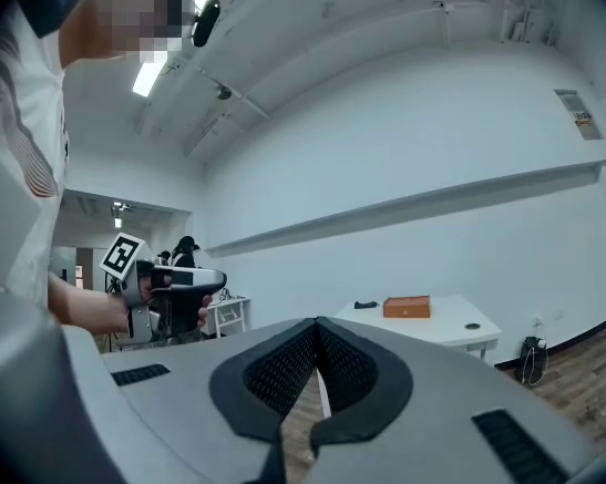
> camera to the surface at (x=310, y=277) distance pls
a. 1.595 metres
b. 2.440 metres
a.
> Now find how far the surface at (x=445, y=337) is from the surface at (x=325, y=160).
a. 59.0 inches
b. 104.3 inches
a.
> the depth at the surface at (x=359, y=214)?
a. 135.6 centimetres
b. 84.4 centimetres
a.
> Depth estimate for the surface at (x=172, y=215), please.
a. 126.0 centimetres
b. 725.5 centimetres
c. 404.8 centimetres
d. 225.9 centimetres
c.
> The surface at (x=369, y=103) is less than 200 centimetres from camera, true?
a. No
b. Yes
b.
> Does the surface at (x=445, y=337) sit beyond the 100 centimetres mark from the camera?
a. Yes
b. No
b.
